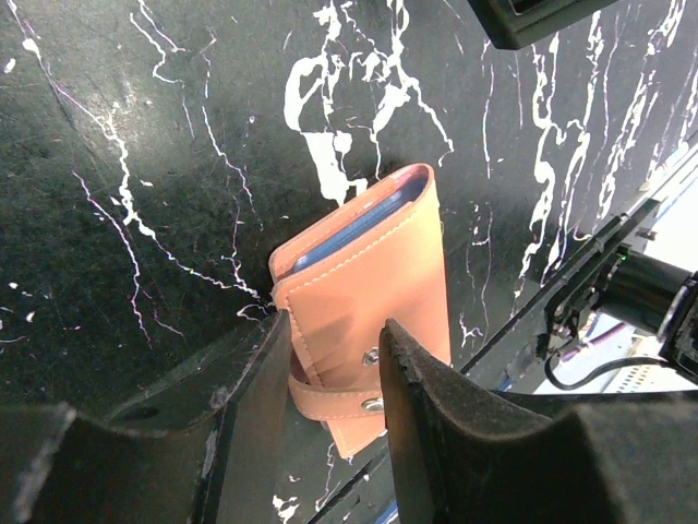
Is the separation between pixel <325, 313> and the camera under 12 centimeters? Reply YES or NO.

NO

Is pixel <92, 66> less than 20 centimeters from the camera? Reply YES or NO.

YES

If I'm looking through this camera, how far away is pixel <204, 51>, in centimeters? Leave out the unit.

11.2

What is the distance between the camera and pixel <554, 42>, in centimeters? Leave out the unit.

22.3

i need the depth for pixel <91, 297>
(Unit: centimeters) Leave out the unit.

11.6

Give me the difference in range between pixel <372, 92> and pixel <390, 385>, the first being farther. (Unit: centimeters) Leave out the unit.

4.1

